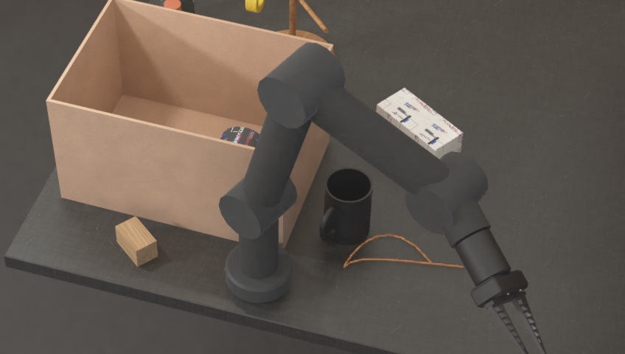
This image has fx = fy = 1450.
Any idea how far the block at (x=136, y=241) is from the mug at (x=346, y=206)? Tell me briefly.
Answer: The straight-line distance between the block at (x=136, y=241) and the mug at (x=346, y=206) is 0.33 m.
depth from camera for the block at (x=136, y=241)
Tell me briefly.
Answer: The estimated depth of the block at (x=136, y=241) from the camera is 2.26 m.
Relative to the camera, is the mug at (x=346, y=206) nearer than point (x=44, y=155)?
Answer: yes
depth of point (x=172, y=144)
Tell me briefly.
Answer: Measured from the camera, point (x=172, y=144) is 2.19 m away.
